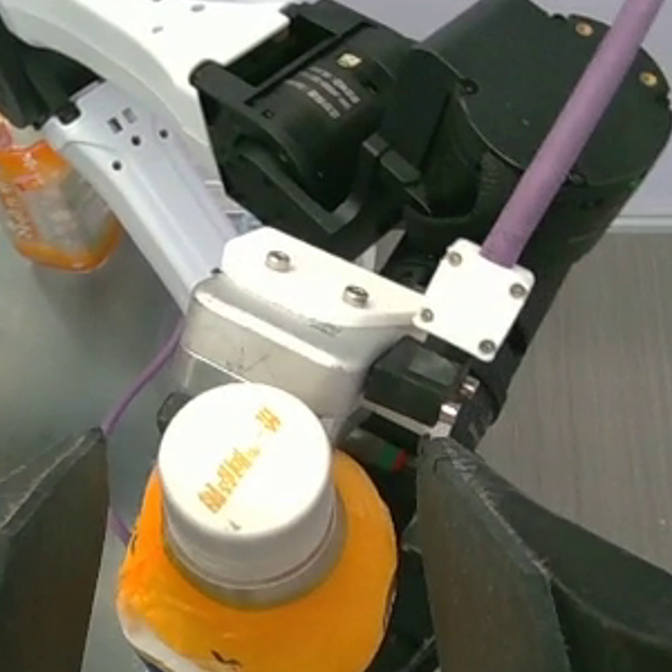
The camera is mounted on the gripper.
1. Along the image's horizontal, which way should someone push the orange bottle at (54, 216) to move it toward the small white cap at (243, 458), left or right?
Right.
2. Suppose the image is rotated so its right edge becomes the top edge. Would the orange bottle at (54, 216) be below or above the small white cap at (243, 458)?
Below.
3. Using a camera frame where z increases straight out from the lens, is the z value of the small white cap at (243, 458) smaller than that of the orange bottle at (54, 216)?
Yes.
